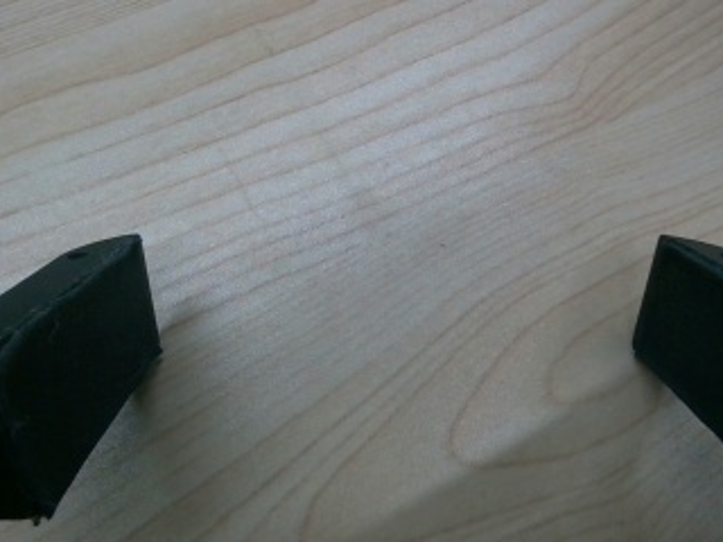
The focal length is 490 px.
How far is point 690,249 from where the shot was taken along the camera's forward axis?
74 mm

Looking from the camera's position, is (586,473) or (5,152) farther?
(5,152)

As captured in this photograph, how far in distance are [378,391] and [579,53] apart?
0.098 m

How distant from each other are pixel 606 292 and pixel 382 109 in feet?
0.209

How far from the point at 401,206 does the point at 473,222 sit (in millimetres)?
16

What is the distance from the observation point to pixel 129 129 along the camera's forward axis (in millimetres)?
112

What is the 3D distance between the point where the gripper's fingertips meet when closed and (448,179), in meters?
0.021

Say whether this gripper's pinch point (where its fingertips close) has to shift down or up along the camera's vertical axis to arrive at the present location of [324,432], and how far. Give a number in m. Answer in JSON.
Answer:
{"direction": "down", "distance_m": 0.034}

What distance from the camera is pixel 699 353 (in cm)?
7.2

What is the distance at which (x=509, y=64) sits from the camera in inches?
4.75

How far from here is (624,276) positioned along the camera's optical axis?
0.327 ft

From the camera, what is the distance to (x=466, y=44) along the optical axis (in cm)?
12.3

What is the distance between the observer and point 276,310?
0.097 metres

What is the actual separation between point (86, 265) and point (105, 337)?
11mm

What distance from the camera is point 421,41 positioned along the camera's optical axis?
0.404ft

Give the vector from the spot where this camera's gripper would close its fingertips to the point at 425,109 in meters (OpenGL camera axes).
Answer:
(0.009, 0.033, -0.008)

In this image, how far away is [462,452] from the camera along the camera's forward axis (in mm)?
87

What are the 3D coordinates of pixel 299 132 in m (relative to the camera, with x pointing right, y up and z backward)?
(-0.014, 0.032, -0.113)

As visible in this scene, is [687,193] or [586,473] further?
[687,193]

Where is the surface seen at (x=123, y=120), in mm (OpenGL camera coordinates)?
(-55, 35, -113)

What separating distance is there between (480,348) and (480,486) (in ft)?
0.080

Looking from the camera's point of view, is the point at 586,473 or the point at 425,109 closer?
the point at 586,473

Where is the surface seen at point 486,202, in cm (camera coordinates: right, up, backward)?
(2.7, 1.5, -10.6)

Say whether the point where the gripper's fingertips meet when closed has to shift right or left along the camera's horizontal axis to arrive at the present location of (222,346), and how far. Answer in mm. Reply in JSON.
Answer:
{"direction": "left", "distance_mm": 32}

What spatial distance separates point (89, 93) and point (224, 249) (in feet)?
0.177
